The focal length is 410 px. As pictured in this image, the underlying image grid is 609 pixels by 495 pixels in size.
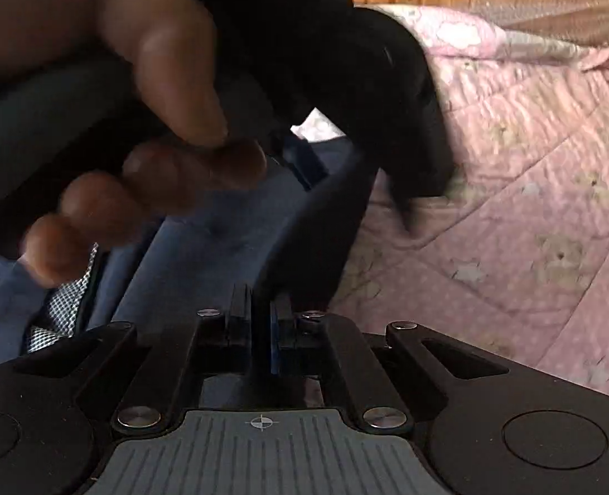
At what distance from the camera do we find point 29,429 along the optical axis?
49mm

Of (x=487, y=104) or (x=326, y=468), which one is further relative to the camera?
(x=487, y=104)

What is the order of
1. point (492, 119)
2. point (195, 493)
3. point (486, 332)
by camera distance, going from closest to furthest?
point (195, 493)
point (486, 332)
point (492, 119)

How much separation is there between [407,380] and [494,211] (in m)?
0.292

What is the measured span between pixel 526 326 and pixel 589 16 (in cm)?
68.5

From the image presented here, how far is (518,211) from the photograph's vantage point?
330mm

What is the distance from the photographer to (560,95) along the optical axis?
0.502 meters

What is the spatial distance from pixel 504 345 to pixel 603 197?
237mm

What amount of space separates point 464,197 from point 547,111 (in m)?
0.261

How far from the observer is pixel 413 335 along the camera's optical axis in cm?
8.8

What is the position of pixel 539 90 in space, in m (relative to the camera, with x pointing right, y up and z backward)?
(0.349, 0.216, -0.504)

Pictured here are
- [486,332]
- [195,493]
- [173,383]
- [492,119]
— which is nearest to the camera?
[195,493]

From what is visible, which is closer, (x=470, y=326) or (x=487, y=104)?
(x=470, y=326)

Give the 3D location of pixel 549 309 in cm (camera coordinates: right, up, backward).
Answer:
(17.8, -4.9, -26.2)

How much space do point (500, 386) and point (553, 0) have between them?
30.95 inches

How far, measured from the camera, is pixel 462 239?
0.306 metres

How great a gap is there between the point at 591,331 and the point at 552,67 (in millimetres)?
543

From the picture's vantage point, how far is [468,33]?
1.798 feet

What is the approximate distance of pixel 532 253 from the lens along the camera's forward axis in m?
0.298

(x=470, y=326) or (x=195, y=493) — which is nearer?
(x=195, y=493)

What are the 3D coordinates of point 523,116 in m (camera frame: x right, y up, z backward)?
(0.279, 0.155, -0.449)

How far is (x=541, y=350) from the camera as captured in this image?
24.0cm

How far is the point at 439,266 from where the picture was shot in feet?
0.946
